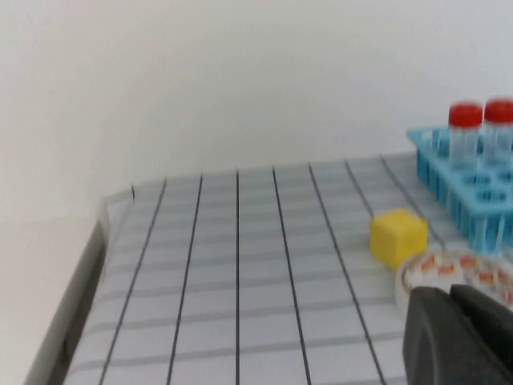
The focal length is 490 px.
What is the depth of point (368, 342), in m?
0.368
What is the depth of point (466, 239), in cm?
47.8
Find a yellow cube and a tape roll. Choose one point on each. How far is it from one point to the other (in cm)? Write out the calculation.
Yellow cube: pixel (397, 236), depth: about 42.7 cm
Tape roll: pixel (453, 273), depth: about 43.2 cm
Gap in the image plane: about 6.1 cm
Depth gap = 43.2 - 42.7 = 0.5 cm
Straight-line distance = sqrt(gap in the image plane^2 + depth gap^2) = sqrt(6.1^2 + 0.5^2) = 6.1 cm
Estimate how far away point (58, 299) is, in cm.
52.3
